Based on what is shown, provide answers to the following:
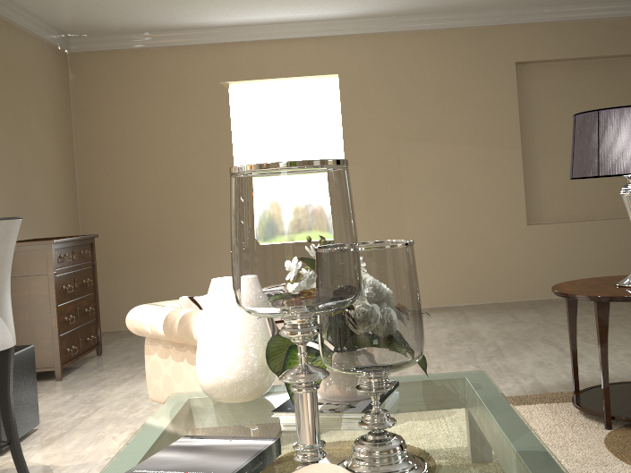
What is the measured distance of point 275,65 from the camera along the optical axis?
251 inches

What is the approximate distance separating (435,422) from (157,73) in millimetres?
3507

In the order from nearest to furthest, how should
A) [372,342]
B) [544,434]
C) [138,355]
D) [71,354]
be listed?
[372,342] < [544,434] < [71,354] < [138,355]

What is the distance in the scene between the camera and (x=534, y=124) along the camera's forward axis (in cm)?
647

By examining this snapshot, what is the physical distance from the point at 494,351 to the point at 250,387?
2.37 m

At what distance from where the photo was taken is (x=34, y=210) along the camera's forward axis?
5584 mm

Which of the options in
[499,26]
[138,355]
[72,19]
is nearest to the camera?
[138,355]

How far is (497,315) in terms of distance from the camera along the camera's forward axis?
5770 millimetres

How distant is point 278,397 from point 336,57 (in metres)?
2.86

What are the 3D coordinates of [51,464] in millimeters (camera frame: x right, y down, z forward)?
(-993, 858, 3092)

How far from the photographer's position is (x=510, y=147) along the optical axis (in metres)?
6.34

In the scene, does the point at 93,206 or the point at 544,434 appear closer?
the point at 544,434

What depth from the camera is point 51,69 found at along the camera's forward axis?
239 inches

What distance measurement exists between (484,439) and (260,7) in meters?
3.52

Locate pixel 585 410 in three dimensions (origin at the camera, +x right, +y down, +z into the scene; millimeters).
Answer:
(1023, 660, 2984)

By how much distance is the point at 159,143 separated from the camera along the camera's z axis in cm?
644

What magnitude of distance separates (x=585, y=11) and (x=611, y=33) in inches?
11.2

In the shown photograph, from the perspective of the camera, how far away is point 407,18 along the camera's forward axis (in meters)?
6.29

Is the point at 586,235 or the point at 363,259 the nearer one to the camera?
the point at 363,259

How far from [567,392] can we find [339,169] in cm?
235

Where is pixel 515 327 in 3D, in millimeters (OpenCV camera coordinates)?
(1321, 601, 5192)

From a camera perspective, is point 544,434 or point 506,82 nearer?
point 544,434

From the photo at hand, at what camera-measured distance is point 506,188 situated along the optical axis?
635 centimetres
